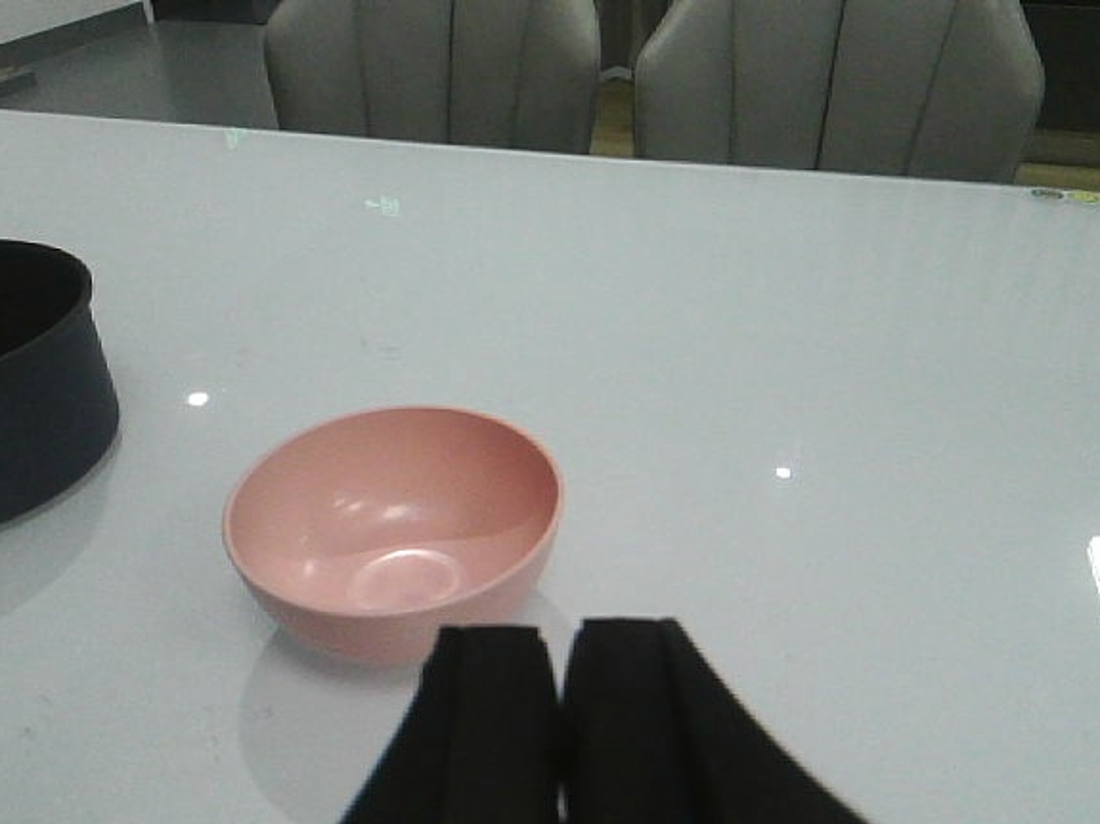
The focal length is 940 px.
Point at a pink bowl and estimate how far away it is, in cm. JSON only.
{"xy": [393, 524], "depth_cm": 43.5}
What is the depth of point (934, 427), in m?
0.532
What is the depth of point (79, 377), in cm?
46.1
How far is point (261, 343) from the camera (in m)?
0.609
